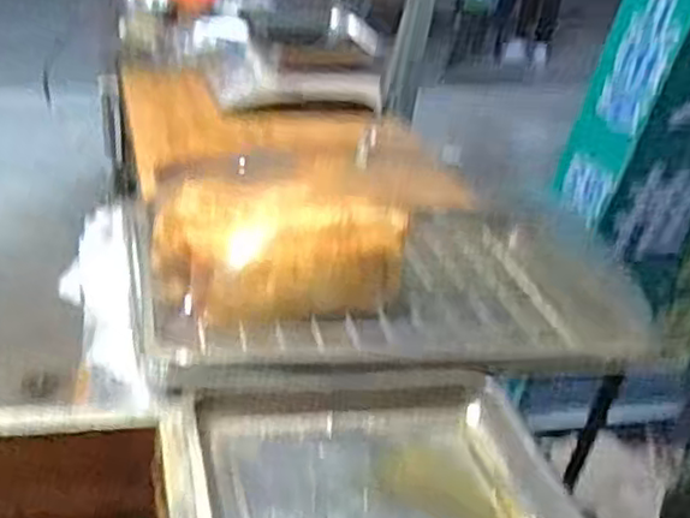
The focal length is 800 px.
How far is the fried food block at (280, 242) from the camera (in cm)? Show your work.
Edges: (149, 247), (404, 256)
True size ≈ 31.5 cm
Apparent size = √((404 − 149)² + (256 − 247)²) = 255 px
Distance = focal length × true size ÷ apparent size = 800 × 31.5 ÷ 255 = 98.8 cm
